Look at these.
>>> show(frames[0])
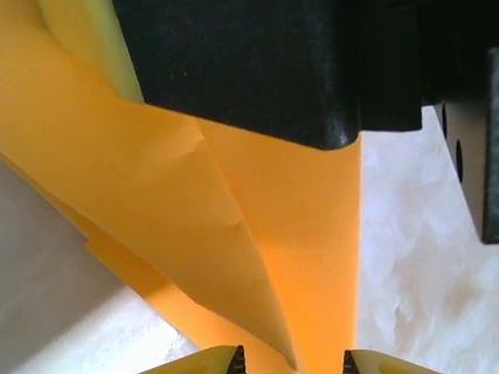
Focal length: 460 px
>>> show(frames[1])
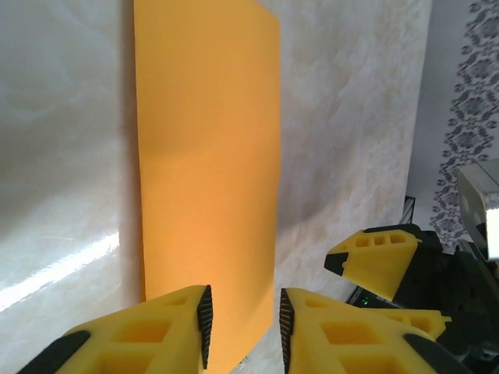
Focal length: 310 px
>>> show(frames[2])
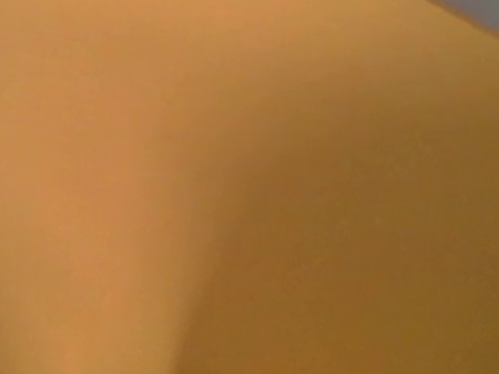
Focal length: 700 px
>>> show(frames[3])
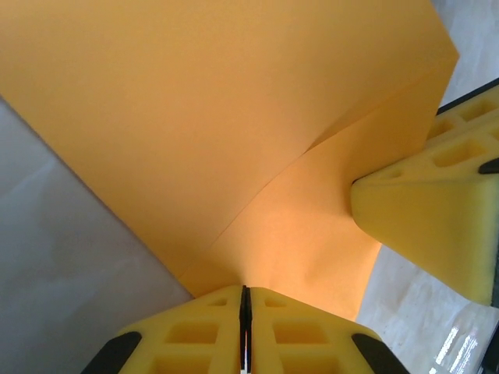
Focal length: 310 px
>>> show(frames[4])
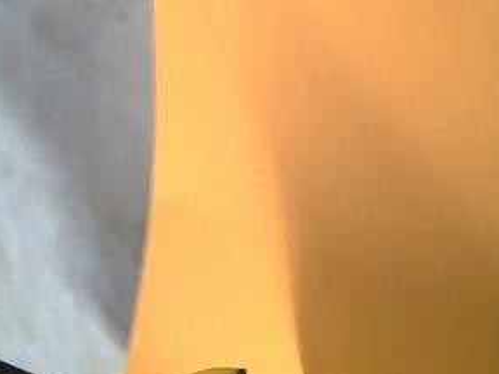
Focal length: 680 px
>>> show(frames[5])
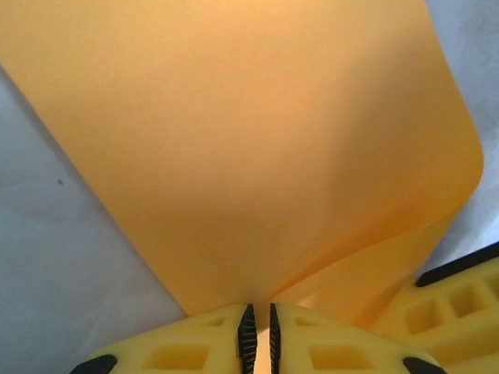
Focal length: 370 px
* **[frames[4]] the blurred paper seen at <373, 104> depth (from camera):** 0.126 m
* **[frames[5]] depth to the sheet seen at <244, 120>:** 0.080 m
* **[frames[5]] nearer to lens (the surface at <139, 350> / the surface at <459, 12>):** The surface at <139, 350>
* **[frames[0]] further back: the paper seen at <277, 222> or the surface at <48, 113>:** The paper seen at <277, 222>
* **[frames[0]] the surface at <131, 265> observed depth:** 0.116 m
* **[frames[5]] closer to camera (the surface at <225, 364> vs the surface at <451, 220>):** The surface at <225, 364>
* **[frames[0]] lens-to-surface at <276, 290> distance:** 0.140 m
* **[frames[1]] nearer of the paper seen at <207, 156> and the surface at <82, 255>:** The surface at <82, 255>
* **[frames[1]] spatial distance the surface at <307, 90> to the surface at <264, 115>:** 0.056 m
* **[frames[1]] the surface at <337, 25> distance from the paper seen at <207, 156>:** 0.169 m
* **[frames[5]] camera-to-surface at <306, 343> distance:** 0.069 m
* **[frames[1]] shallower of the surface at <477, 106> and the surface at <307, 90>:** The surface at <307, 90>
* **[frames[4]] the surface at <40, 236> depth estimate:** 0.307 m
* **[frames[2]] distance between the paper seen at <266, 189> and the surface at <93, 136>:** 0.027 m
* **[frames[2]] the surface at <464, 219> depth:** 0.078 m
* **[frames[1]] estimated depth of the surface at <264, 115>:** 0.191 m
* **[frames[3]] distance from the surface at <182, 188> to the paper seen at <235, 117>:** 0.024 m
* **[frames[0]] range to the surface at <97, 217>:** 0.112 m
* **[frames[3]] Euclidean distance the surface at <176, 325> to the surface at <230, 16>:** 0.078 m
